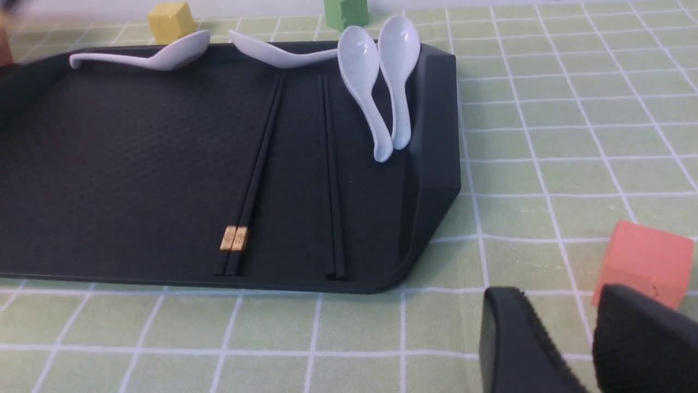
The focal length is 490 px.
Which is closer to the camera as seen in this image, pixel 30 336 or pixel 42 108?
pixel 30 336

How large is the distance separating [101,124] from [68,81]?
126 mm

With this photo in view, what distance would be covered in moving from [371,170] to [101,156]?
236 millimetres

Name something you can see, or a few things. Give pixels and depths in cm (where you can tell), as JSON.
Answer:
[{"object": "yellow cube", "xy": [170, 21], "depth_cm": 56.3}, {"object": "orange cube", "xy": [643, 262], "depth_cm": 26.6}, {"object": "green cube", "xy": [344, 11]}]

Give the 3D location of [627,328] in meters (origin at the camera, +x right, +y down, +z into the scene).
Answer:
(0.054, 0.025, 0.101)

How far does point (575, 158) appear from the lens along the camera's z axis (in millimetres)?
371

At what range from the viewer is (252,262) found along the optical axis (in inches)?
12.72

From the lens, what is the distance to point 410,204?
327 mm

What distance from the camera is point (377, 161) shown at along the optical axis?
382 mm

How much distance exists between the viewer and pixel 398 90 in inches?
17.02

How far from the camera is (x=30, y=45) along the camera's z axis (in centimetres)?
63.8

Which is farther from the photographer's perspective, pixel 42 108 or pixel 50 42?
pixel 50 42

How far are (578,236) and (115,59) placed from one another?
1.575 ft

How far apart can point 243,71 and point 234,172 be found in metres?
0.172

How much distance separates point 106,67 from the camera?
558 millimetres

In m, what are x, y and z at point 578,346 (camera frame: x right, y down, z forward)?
(0.114, 0.073, 0.259)

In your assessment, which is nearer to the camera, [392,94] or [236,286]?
[236,286]

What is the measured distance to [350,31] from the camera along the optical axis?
1.556 feet
